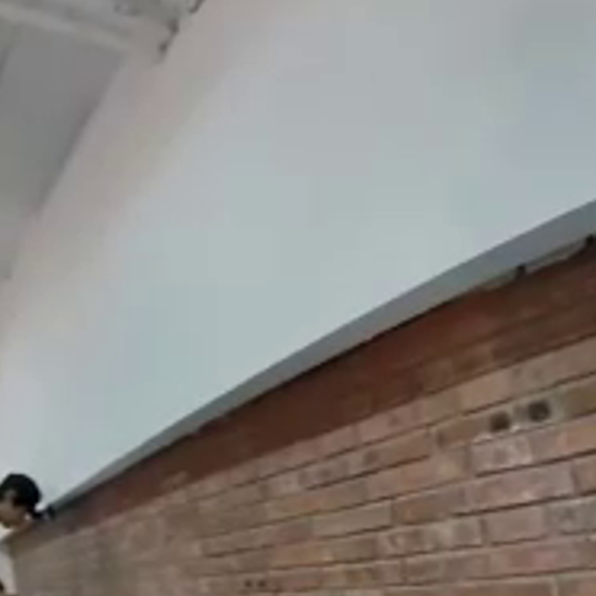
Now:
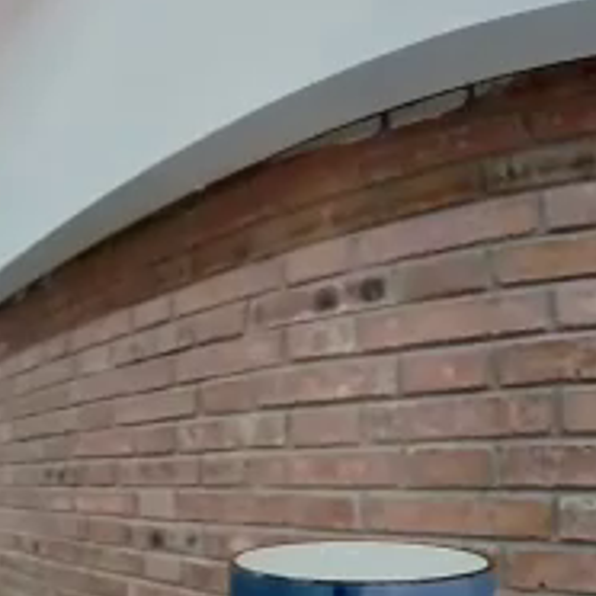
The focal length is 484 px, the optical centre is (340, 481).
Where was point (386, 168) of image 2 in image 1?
[530, 307]
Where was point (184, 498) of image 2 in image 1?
[391, 595]
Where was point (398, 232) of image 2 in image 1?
[553, 360]
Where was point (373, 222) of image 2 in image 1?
[529, 354]
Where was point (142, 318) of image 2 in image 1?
[328, 447]
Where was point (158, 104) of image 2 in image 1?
[324, 274]
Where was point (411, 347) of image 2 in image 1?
[581, 455]
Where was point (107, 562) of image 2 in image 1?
out of view
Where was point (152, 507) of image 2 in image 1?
out of view
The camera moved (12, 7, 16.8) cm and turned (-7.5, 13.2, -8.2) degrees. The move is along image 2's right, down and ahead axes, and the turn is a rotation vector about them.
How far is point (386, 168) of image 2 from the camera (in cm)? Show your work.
Match in image 1: (530, 307)
Lens distortion: too large to triangulate
Estimated depth: about 57.0 cm
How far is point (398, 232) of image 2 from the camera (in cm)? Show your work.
Match in image 1: (553, 360)
Lens distortion: too large to triangulate
Estimated depth: about 57.0 cm
